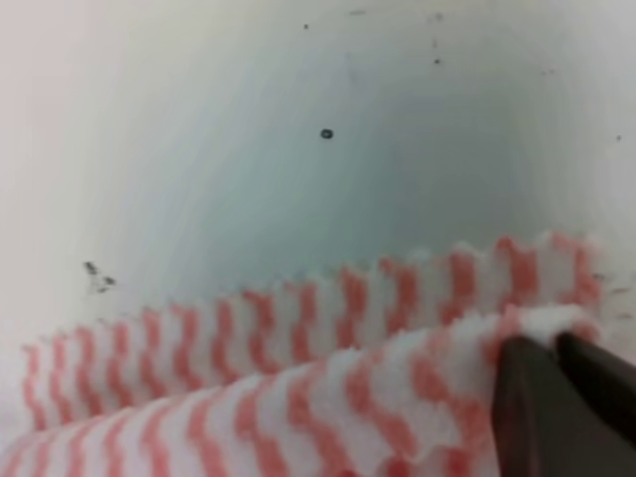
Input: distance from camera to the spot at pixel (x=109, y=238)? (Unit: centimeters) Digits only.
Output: 21.2
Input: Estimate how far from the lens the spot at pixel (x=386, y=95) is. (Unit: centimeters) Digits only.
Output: 16.7
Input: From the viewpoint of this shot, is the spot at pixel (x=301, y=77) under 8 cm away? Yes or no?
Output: no
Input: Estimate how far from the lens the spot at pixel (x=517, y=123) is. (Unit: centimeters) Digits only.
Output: 15.2
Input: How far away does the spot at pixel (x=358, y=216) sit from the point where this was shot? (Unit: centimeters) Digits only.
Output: 16.9
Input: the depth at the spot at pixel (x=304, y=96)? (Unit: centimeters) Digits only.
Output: 17.9
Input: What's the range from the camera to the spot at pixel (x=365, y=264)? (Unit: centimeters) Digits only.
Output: 16.3
